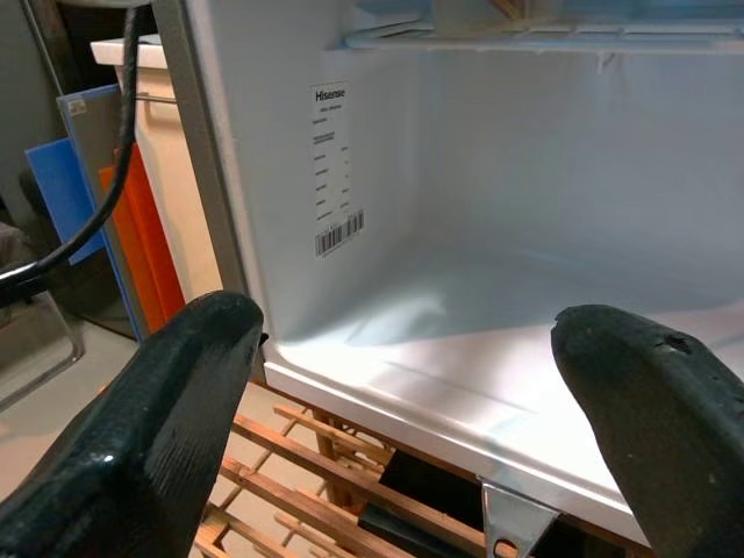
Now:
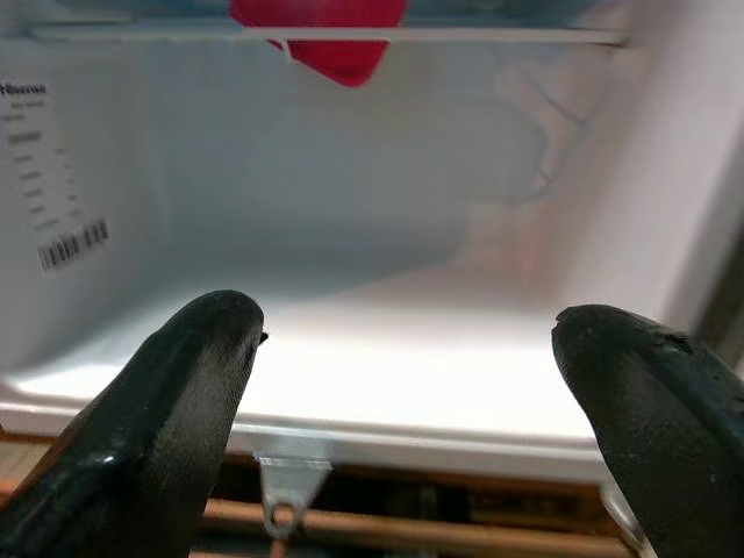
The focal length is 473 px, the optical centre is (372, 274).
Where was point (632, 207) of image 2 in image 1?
out of view
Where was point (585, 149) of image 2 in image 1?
out of view
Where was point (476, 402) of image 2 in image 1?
hidden
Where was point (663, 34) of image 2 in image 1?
out of view
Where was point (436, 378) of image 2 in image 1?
hidden
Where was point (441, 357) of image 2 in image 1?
hidden
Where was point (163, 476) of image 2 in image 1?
on the gripper
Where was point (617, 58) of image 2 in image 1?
out of view
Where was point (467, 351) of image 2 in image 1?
hidden
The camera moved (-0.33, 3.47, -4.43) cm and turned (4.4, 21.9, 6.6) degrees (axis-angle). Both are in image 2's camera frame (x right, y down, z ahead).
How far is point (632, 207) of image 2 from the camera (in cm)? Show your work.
Match in image 1: out of view, so can't triangulate
Estimated depth ≈ 28.7 cm
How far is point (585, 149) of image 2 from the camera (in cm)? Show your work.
Match in image 1: out of view, so can't triangulate
Estimated depth ≈ 36.3 cm
